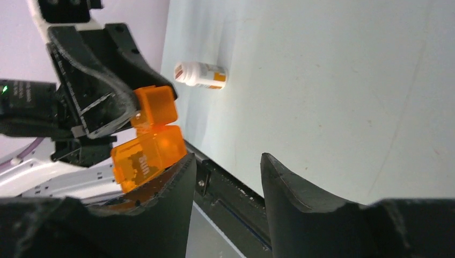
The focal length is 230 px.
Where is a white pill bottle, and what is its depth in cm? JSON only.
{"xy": [199, 74], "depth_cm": 45.0}
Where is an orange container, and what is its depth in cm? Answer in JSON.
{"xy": [146, 155], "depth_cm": 16.2}
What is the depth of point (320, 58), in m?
0.335
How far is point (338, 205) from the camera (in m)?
0.065
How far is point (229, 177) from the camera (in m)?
0.496
